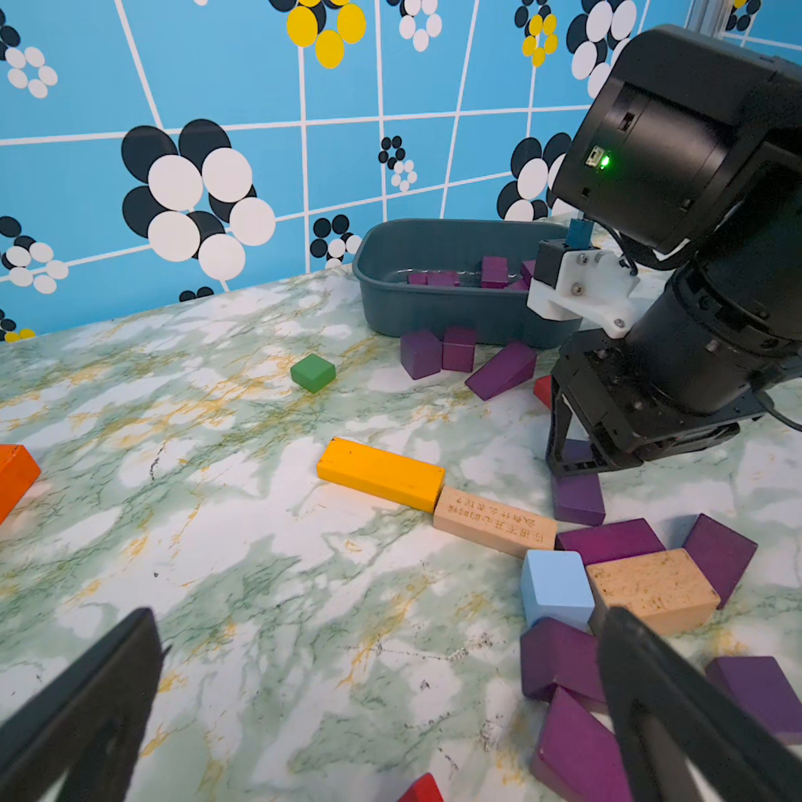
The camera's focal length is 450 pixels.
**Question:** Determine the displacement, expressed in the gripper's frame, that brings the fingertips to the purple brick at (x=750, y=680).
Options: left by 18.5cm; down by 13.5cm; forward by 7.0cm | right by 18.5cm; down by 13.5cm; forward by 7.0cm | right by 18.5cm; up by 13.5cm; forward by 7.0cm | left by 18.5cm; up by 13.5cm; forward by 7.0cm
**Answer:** right by 18.5cm; down by 13.5cm; forward by 7.0cm

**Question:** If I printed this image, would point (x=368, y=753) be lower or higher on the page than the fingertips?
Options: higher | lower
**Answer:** lower

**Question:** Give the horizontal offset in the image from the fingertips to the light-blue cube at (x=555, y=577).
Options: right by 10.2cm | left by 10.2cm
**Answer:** right by 10.2cm

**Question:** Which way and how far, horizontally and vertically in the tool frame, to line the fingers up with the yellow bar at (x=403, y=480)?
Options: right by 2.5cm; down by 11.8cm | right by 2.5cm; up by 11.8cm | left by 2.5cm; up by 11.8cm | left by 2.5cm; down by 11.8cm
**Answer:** right by 2.5cm; down by 11.8cm

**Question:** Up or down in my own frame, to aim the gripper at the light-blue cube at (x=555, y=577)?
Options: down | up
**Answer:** down

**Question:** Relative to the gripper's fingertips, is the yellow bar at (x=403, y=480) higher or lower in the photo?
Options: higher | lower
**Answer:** higher

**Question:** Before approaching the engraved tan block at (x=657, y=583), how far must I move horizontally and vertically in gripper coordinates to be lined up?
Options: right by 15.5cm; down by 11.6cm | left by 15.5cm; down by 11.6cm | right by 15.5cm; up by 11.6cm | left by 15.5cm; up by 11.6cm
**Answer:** right by 15.5cm; down by 11.6cm

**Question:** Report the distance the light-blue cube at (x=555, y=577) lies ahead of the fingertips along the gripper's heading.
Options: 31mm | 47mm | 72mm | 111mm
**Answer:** 111mm

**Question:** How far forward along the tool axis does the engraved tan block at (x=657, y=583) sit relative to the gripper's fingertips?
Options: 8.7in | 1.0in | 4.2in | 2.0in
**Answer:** 4.2in

